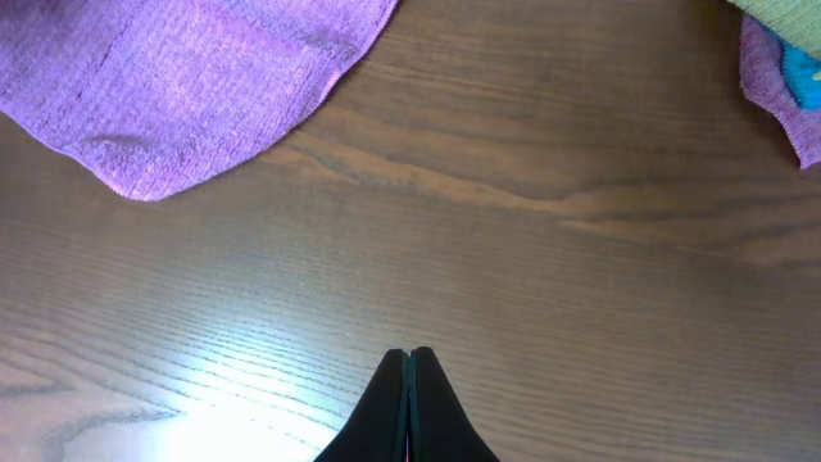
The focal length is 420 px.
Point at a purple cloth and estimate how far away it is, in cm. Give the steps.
Position in the image: (765, 89)
Edges: (741, 31), (816, 162)
Size in pixels = √((816 − 741)² + (162 − 31)²) = 151 px
Real size ≈ 9.8 cm
Distance from the camera = focal length × real size / size in pixels = 420 × 9.8 / 151 = 27.3 cm
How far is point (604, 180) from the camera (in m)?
0.280
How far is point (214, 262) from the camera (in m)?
0.290
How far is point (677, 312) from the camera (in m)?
0.269
